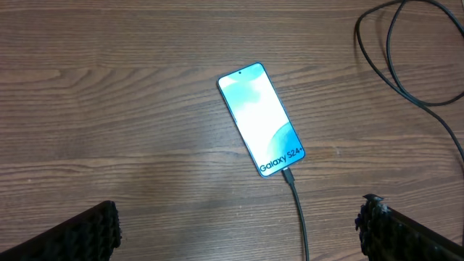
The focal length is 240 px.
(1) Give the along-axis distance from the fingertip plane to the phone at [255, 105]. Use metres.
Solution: 0.254 metres along the approach axis.
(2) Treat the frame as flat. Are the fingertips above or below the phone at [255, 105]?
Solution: The fingertips appear below the phone at [255, 105] in the frame.
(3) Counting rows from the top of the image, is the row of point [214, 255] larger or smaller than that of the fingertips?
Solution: The row number is larger for point [214, 255].
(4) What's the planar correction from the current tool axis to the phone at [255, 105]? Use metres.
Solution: It's 0.034 metres to the right and 0.045 metres down.
